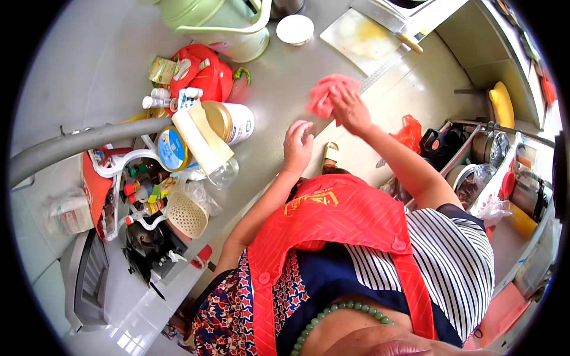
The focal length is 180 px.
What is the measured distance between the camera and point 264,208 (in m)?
0.405

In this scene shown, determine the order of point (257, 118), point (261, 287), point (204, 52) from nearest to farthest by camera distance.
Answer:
point (261, 287) → point (204, 52) → point (257, 118)

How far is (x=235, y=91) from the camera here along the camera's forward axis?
53.3 cm

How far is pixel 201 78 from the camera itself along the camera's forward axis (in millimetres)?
399

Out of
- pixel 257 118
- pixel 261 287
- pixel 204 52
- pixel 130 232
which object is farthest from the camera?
pixel 130 232

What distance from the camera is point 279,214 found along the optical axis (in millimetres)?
304

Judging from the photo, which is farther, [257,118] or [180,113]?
[257,118]

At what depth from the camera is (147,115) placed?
0.480m

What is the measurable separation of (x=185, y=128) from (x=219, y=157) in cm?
11.9

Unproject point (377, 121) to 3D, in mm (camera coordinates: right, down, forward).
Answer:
(689, -443, 1269)

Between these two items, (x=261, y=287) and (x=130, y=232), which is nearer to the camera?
(x=261, y=287)

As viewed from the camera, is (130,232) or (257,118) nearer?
(257,118)

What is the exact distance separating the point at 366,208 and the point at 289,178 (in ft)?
0.709

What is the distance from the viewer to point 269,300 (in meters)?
0.173

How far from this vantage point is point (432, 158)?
1034 millimetres

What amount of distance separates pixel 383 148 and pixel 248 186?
48.0 cm

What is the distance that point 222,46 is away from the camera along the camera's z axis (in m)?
0.340

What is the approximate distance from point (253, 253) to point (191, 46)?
0.559 metres

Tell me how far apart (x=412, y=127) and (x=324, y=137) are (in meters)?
0.715

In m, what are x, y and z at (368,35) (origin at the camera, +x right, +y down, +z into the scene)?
(0.236, -0.424, 0.384)

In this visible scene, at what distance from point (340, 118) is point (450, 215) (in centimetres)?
37.7

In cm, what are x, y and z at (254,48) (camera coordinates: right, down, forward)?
(-10.2, -37.0, 42.2)

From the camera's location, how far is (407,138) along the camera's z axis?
3.741 feet
